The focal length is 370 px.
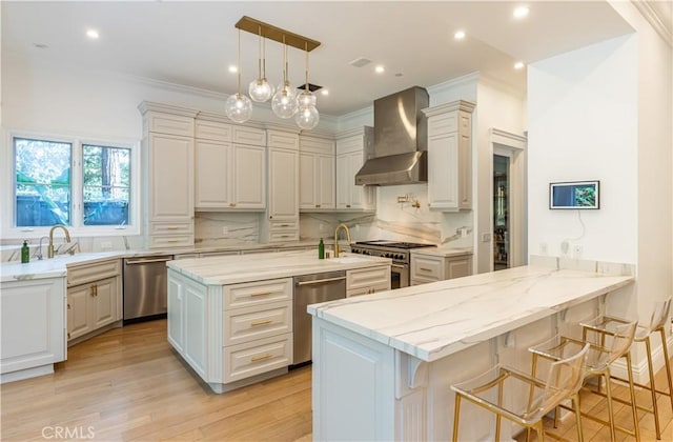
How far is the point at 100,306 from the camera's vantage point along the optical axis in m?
3.85

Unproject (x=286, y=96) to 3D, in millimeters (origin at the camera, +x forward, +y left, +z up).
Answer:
(2875, 390, 973)

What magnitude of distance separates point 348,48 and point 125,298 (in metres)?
3.63

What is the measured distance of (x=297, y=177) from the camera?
18.2ft

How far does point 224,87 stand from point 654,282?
5.01 metres

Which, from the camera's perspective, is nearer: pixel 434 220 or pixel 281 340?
pixel 281 340

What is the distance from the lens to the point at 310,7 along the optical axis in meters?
2.95

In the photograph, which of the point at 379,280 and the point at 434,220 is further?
the point at 434,220

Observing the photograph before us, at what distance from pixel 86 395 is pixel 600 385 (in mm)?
3683

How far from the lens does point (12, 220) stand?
391 centimetres

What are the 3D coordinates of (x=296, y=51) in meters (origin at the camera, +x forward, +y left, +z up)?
(3.78, 0.42, 1.74)

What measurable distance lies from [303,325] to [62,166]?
11.5ft

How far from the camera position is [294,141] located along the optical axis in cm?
555

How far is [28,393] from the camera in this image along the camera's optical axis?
8.58 ft

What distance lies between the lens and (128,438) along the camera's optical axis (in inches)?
82.7

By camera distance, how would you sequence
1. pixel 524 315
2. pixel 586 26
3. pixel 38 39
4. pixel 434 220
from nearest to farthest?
pixel 524 315
pixel 586 26
pixel 38 39
pixel 434 220

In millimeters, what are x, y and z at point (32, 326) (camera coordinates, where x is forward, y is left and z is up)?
(2842, 2349, -816)

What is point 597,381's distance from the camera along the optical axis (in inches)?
107

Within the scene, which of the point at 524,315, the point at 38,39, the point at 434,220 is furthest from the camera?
the point at 434,220

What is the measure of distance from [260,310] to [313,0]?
7.87ft

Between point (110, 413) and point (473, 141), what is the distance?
4.33 metres

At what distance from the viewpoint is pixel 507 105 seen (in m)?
4.82
